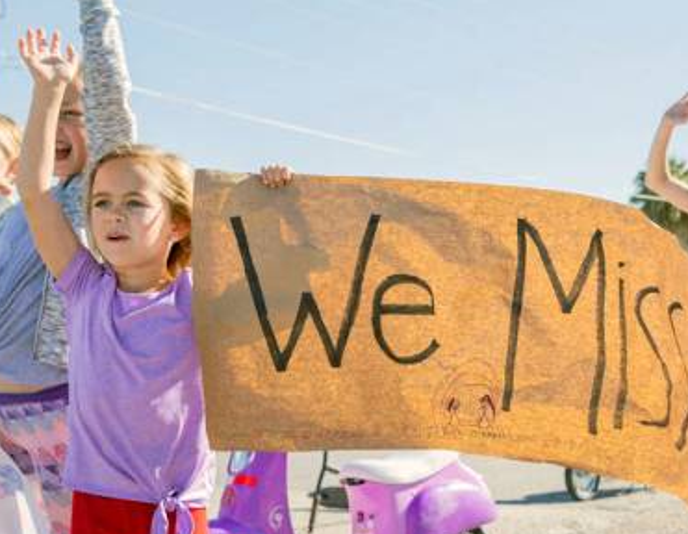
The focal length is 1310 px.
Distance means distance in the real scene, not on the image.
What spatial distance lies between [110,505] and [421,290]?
0.97 meters

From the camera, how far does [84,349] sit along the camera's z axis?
11.0ft

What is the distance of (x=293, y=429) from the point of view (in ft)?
11.2

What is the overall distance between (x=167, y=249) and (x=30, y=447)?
82 cm

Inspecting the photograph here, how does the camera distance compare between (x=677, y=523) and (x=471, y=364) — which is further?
(x=677, y=523)

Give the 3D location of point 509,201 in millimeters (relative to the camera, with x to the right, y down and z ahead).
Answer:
(441, -176, 3496)

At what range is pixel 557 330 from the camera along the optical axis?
344 cm

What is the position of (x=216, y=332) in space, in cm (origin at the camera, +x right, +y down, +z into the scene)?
(-32, 17, 339)

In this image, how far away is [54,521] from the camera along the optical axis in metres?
3.76

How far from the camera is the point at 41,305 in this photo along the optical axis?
384cm

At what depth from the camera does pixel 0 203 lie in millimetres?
4422

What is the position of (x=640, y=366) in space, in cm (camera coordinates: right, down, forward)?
(78, 26, 340)

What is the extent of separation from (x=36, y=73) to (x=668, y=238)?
168cm

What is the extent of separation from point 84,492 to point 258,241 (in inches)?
30.5

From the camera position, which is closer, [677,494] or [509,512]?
[677,494]

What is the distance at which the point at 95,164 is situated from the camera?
344 centimetres

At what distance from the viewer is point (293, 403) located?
343 centimetres

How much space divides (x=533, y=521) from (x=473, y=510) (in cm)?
277

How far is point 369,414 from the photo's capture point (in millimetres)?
3427

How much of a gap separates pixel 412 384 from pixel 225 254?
23.2 inches

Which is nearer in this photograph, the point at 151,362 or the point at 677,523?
the point at 151,362
